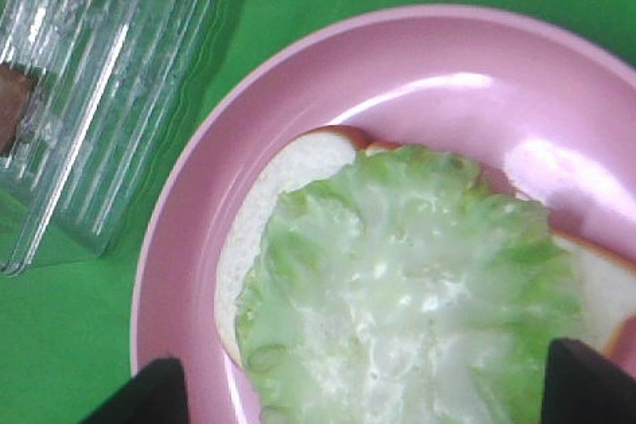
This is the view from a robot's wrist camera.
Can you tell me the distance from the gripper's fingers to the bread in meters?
0.103m.
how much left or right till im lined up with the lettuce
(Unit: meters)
Right by 0.020m.
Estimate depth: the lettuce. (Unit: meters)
0.214m.
